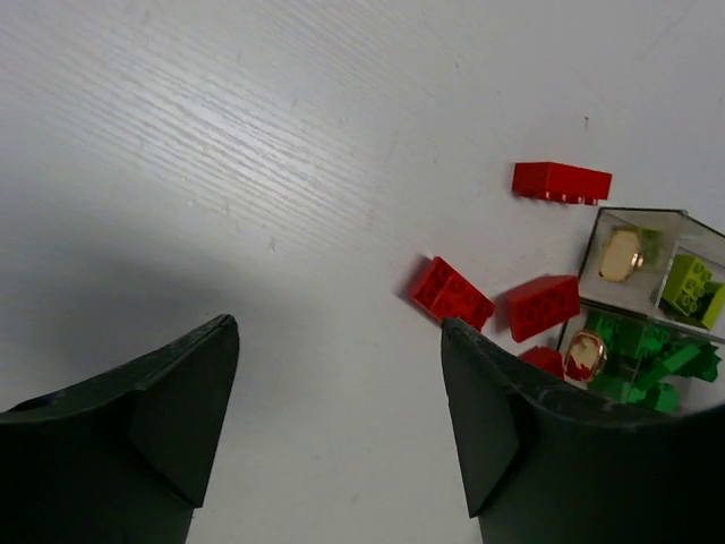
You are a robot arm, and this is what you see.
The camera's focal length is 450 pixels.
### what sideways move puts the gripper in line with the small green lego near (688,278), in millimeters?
Right by 306 mm.

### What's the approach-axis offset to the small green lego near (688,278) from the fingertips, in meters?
0.171 m.

